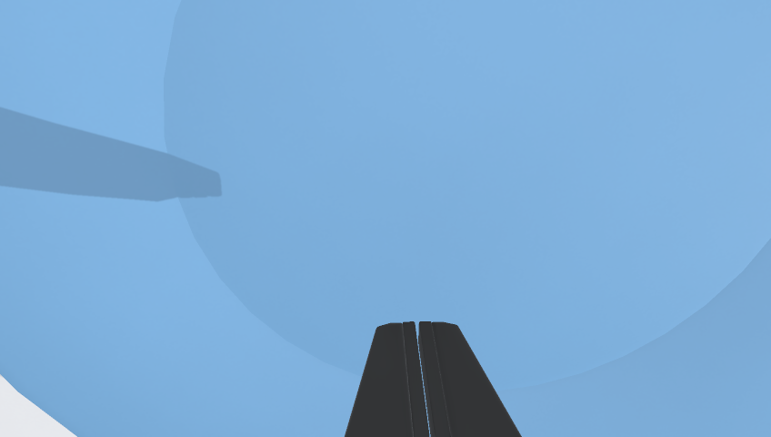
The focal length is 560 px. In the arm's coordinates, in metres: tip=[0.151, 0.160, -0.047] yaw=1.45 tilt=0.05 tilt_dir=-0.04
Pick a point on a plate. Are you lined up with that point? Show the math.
Plate: pixel (383, 196)
Spot straight below the gripper: (405, 246)
Gap right in the picture ≈ -0.006 m
Gap up in the picture ≈ 0.013 m
Picture right, in the arm's axes = (cos(yaw), sin(yaw)) = (cos(1.45), sin(1.45)) = (0.121, 0.993)
Picture up, in the arm's axes = (-sin(yaw), cos(yaw)) = (-0.993, 0.121)
Move = gap right × picture right + gap up × picture up = -0.006 × (0.121, 0.993) + 0.013 × (-0.993, 0.121) = (-0.014, -0.004) m
Target = tip + move = (0.151, 0.160) + (-0.014, -0.004) = (0.137, 0.156) m
Distance to move = √((-0.014)² + (-0.004)²) = 0.015 m
Lined up (within 0.02 m)? 0.015 < 0.02, so yes
